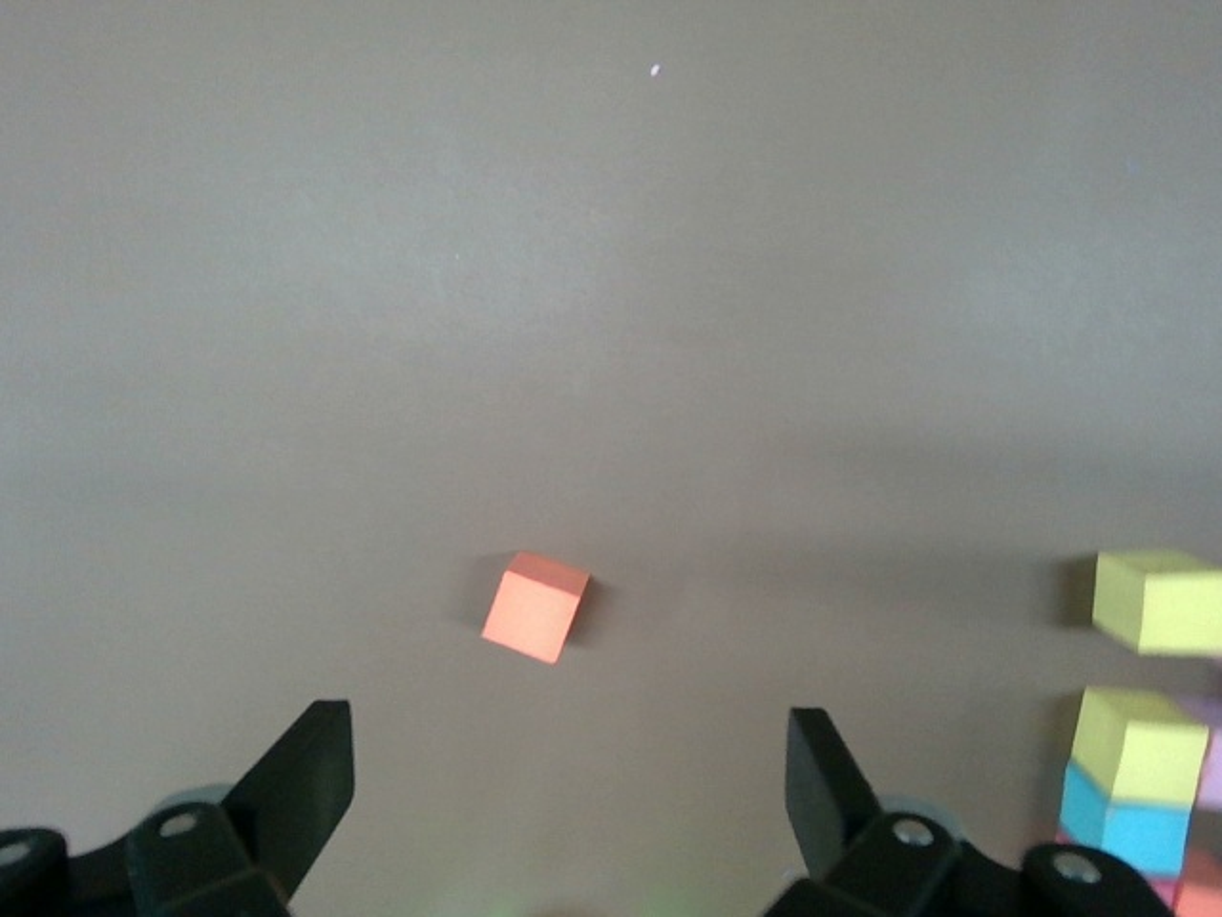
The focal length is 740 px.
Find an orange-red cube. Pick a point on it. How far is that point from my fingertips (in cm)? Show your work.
Where the fingertips would meet: pixel (570, 746), depth: about 16.4 cm
Orange-red cube: pixel (541, 591), depth: about 57.6 cm
Ahead = object depth - fingertip depth = 57.6 - 16.4 = 41.2 cm
Right of the fingertips: about -4.9 cm
Down from the fingertips: about 3.5 cm
Distance = sqrt(ahead^2 + right^2 + down^2) = sqrt(41.2^2 + (-4.9)^2 + 3.5^2) = 41.6 cm
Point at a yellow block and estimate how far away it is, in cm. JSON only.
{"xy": [1156, 597], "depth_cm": 53.3}
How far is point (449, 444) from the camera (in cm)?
62.0
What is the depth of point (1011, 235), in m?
0.556
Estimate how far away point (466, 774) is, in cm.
67.4
